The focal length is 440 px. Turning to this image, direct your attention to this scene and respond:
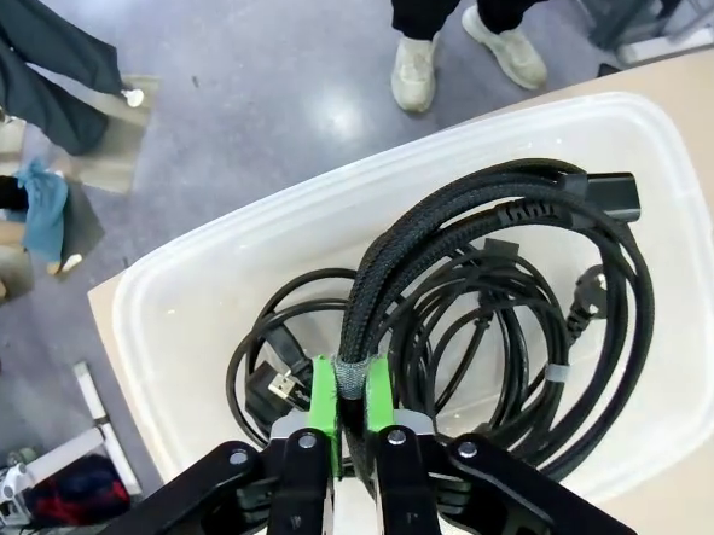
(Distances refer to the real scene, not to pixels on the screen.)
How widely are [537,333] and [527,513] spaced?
0.24 m

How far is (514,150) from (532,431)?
0.581 ft

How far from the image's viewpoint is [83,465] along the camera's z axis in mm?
1211

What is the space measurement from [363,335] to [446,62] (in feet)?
3.99

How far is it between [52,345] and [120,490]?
22.85 inches

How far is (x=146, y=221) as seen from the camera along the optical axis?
1.27 metres

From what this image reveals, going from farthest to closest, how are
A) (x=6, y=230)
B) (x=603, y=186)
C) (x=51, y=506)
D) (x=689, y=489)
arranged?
(x=51, y=506)
(x=6, y=230)
(x=689, y=489)
(x=603, y=186)

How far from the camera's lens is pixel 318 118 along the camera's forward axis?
1.21 metres

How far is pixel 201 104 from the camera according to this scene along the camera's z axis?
124.3cm

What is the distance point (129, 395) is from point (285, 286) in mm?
192

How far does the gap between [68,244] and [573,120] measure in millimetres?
1574

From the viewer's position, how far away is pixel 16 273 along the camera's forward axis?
4.357ft

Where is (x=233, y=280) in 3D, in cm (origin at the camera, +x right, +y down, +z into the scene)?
(-8.9, 0.9, 30.9)

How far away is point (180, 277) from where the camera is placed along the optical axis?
0.23 meters

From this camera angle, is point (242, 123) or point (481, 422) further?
point (242, 123)

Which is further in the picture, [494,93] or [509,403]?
[494,93]

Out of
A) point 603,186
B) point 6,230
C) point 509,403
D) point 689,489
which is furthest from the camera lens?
point 6,230

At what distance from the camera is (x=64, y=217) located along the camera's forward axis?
129.9cm

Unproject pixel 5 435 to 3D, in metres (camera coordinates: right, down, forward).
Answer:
(-1.552, 0.735, 1.373)

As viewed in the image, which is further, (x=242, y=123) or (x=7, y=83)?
(x=242, y=123)

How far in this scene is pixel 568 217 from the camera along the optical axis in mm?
143

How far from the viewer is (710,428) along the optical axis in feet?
0.60

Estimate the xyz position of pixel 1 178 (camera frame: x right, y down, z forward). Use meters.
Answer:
(-1.107, -0.285, 1.021)
